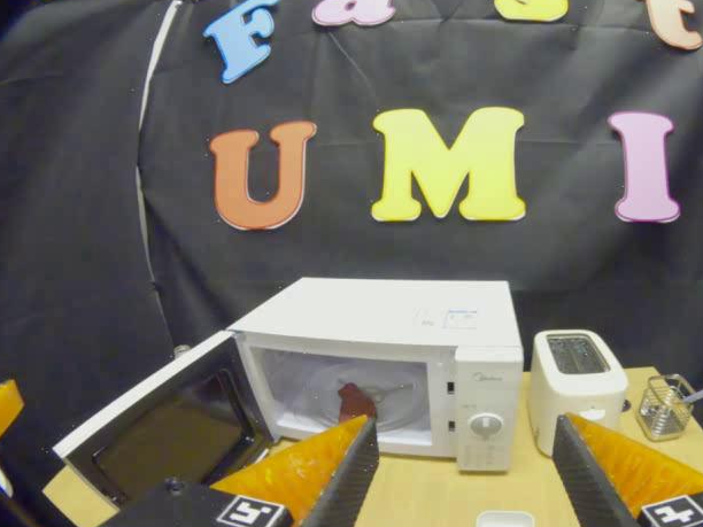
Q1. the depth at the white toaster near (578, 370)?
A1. About 46.3 cm.

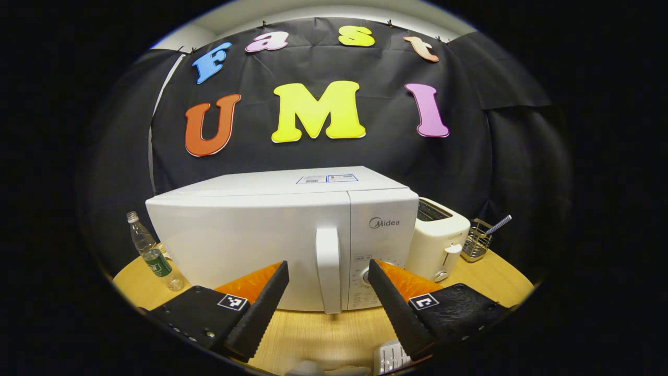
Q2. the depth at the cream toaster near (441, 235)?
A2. About 20.8 cm.

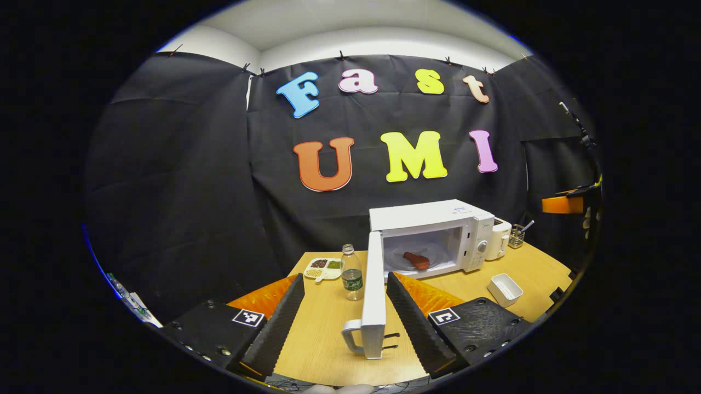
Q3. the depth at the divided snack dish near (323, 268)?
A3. About 62.8 cm.

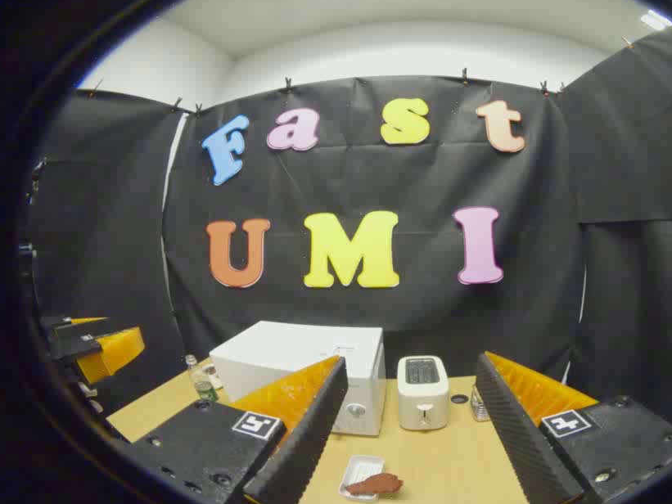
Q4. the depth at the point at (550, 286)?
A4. About 73.1 cm.

